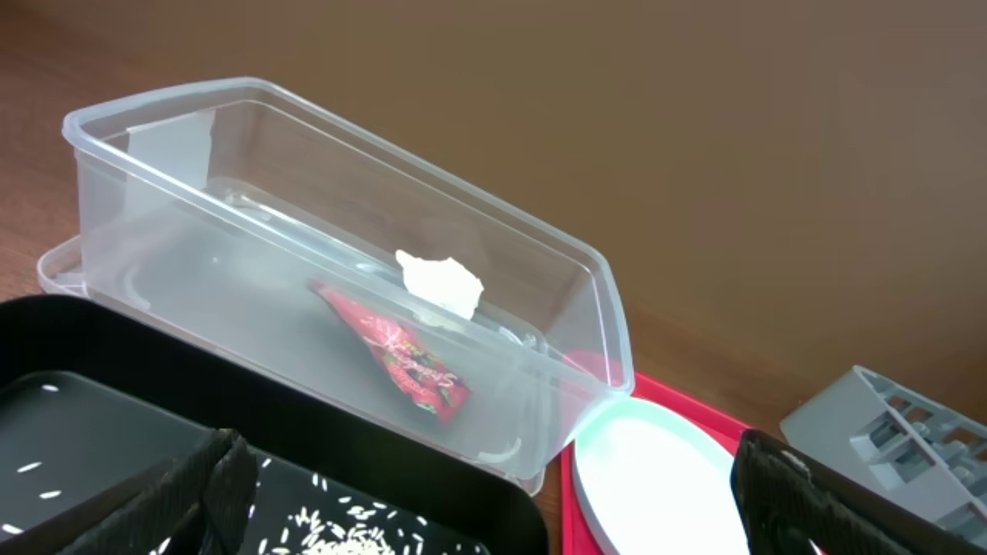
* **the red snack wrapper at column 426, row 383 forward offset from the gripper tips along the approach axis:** 0.156 metres
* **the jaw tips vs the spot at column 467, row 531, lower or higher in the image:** higher
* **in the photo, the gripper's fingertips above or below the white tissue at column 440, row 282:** below
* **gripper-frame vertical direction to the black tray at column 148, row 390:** down
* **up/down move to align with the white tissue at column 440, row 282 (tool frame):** down 0.096 metres
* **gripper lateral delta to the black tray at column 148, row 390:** left 0.171 metres
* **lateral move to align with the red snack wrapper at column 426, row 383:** left 0.038 metres
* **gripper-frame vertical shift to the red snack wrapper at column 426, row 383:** down 0.104 metres
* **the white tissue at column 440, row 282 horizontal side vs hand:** left
